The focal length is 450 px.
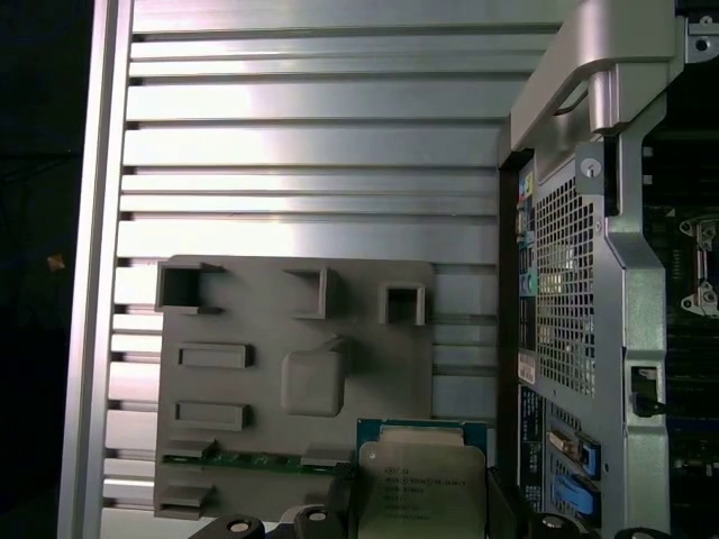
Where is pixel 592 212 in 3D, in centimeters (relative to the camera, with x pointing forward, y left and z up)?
(20.9, -11.0, 3.0)

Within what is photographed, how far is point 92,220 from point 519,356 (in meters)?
0.364

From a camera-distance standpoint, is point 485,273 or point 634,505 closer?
point 634,505

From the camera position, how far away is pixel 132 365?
1.196 feet

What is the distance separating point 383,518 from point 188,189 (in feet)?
1.041

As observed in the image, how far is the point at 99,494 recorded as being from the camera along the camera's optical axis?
1.181 feet

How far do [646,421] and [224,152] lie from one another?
0.341 m

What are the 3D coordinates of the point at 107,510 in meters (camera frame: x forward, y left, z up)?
(0.358, 0.206, -0.192)

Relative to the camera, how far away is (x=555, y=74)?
0.216 metres

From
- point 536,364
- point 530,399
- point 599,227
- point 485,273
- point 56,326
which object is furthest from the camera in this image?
point 56,326

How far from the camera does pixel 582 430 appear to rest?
0.694ft

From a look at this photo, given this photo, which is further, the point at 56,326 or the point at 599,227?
the point at 56,326

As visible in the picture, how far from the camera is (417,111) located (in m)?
0.358

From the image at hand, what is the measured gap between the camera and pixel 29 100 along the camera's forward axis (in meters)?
1.288

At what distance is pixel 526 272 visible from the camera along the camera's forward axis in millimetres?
312

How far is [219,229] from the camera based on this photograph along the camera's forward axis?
0.366m

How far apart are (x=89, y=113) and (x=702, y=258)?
19.71 inches

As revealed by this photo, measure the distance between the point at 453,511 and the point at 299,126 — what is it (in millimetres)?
314

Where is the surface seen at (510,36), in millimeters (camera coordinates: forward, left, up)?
(355, -121, 193)

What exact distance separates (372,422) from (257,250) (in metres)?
0.244

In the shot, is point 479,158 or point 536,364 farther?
point 479,158

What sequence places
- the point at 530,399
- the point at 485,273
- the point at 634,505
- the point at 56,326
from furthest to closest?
the point at 56,326 → the point at 485,273 → the point at 530,399 → the point at 634,505

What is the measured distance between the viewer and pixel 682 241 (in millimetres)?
315
